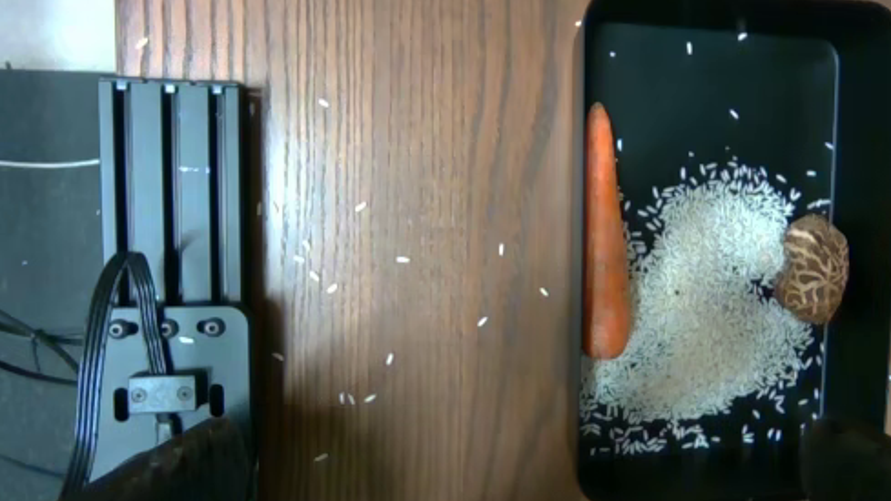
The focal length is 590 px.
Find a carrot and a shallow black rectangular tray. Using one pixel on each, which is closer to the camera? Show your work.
Carrot: at (607, 285), depth ≈ 30.9 cm
Shallow black rectangular tray: at (806, 75), depth ≈ 35.1 cm
Compare the depths: 30.9 < 35.1
Closer to the camera: carrot
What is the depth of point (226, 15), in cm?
28.6
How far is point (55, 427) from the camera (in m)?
0.257
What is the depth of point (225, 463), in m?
0.089
